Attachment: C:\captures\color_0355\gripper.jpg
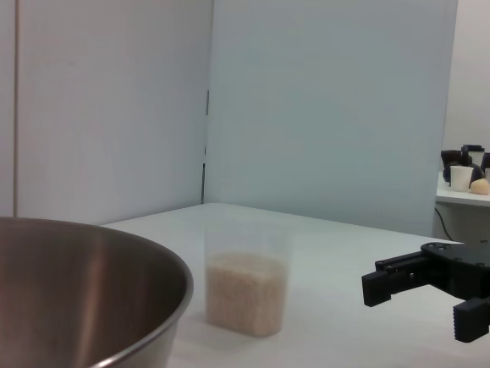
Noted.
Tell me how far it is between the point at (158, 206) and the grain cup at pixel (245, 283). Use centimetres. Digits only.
47.1
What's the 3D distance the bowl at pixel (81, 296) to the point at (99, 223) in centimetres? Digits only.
38.1
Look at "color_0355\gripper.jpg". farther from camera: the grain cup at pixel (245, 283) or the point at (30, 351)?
grain cup at pixel (245, 283)
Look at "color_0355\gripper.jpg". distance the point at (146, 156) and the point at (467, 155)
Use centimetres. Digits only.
153.7
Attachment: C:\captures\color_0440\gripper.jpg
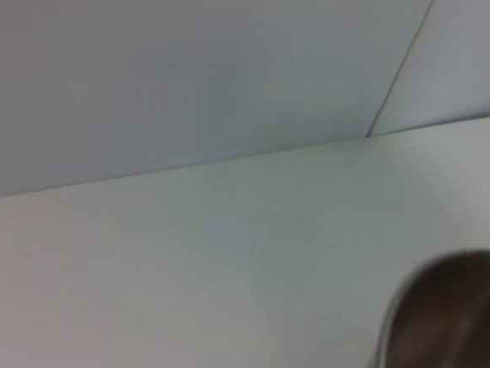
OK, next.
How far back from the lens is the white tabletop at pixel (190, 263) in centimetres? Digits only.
35.5
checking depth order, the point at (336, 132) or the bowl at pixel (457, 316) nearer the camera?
bowl at pixel (457, 316)
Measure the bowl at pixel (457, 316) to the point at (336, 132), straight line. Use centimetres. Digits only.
26.3
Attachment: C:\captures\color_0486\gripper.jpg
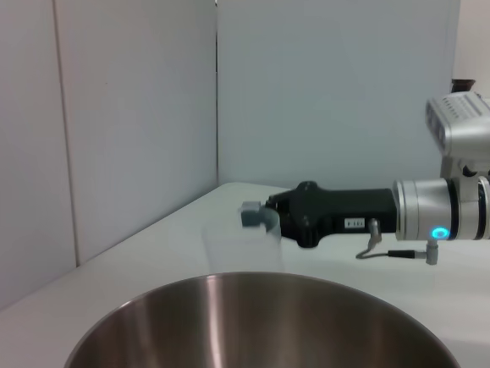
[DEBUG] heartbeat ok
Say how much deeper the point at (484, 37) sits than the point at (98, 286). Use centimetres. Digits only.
177.1
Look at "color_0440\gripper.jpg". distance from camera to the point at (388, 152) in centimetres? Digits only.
55.5
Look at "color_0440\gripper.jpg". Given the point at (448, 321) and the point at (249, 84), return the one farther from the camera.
point at (249, 84)
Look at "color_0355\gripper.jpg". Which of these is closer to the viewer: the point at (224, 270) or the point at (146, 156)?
point at (224, 270)
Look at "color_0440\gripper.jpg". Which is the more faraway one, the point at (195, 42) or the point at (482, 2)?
point at (482, 2)
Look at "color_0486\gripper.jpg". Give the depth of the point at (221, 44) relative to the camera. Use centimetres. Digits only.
90.4
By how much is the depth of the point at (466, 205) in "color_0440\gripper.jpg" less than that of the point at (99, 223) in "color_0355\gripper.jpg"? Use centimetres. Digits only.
18.9
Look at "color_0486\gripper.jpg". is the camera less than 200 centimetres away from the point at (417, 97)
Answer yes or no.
yes
